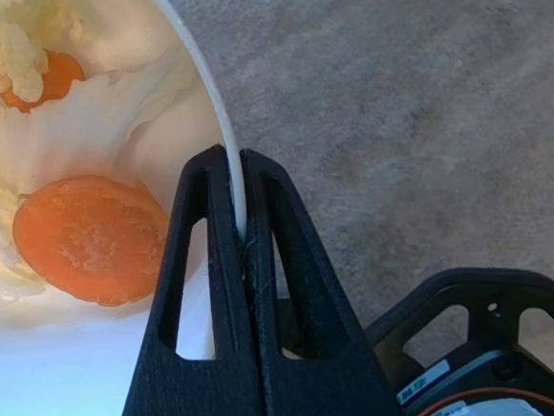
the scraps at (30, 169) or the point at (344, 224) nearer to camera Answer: The scraps at (30, 169).
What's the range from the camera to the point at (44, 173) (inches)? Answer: About 5.9 in.
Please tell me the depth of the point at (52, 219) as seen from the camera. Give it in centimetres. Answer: About 15.2 cm.
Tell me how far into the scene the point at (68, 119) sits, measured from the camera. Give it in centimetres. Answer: About 14.9 cm.
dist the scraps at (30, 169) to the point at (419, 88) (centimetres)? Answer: About 66.5 cm.
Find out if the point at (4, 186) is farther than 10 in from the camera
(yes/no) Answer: No.
